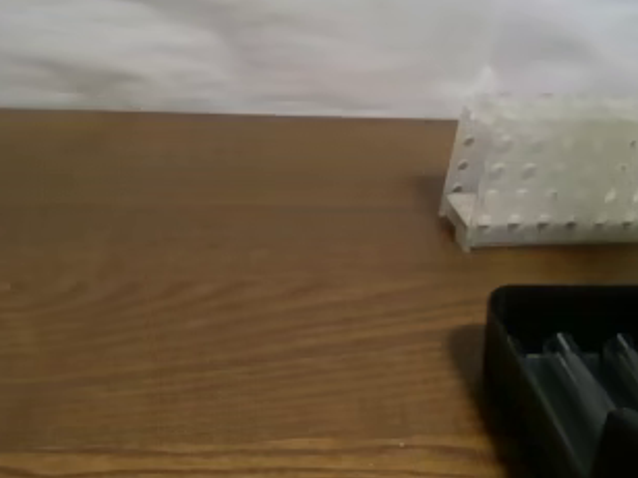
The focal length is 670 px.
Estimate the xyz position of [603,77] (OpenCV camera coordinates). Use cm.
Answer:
(27.7, -15.9, 67.3)

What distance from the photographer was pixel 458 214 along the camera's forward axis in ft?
1.52

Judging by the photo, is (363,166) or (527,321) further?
(363,166)

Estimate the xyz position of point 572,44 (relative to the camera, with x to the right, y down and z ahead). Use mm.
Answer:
(239, -185, 647)

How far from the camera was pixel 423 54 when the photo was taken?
629 mm

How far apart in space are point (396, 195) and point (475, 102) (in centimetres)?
10.3

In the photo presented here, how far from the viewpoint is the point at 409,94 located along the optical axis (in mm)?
649

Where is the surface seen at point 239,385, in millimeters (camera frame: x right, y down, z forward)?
(-41, 74, 343)

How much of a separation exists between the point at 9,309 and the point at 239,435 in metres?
0.16

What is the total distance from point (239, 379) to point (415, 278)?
145 millimetres

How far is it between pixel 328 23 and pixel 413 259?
25.6 cm

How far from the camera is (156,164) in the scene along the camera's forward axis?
53.0 centimetres

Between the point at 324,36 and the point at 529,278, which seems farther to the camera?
the point at 324,36

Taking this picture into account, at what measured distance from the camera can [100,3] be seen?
0.55 metres

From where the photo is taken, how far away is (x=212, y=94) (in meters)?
0.62

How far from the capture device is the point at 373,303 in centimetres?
41.3

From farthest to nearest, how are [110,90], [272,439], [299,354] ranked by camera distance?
[110,90] > [299,354] > [272,439]

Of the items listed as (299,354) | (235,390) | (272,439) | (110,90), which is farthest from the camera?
(110,90)

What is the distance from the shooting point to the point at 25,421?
0.31 m

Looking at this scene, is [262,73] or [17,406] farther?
[262,73]

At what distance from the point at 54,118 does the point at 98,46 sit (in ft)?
0.25

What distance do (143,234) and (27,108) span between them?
24.3 cm

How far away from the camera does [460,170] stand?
45.0 centimetres
